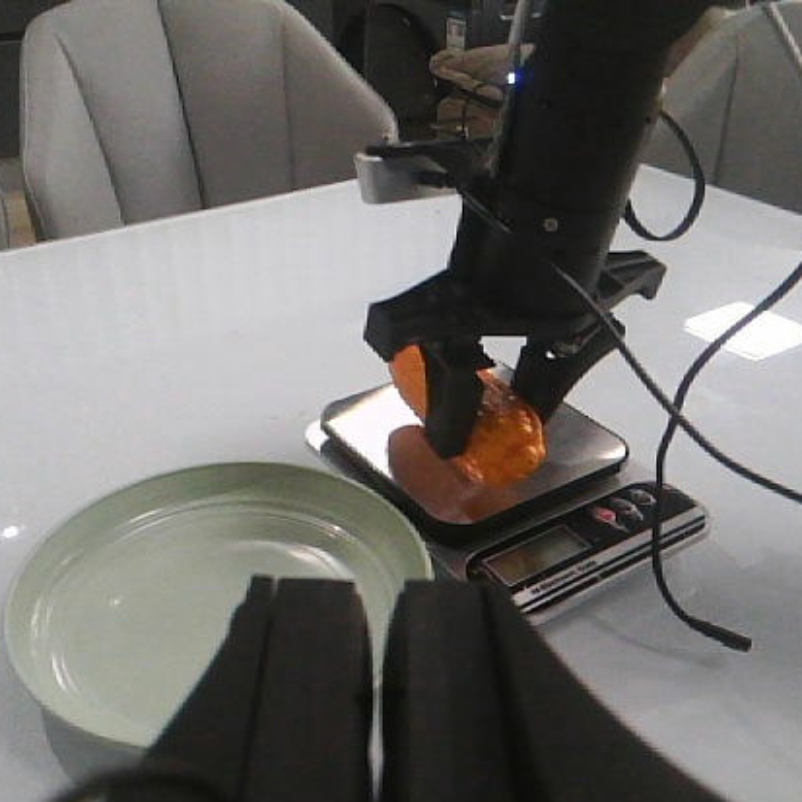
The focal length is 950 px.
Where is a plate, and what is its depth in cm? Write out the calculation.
Pixel: (121, 602)
Edge pixels: (14, 663), (400, 515)
Size in pixels = √((400 − 14)² + (663 − 515)²) = 413 px
True size ≈ 19.3 cm
Depth = focal length × true size / size in pixels = 950 × 19.3 / 413 = 44.4 cm
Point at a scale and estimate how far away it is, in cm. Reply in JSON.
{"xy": [548, 534], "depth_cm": 48.7}
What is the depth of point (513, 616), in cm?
10.0
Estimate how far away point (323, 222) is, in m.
0.940
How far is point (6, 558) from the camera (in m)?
0.506
